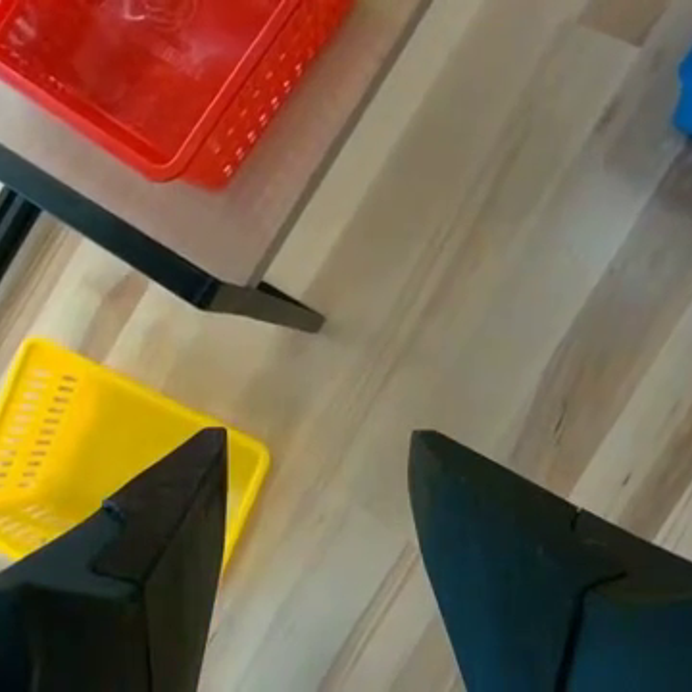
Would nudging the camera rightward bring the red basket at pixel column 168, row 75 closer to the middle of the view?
No
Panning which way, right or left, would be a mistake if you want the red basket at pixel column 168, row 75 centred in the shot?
Right
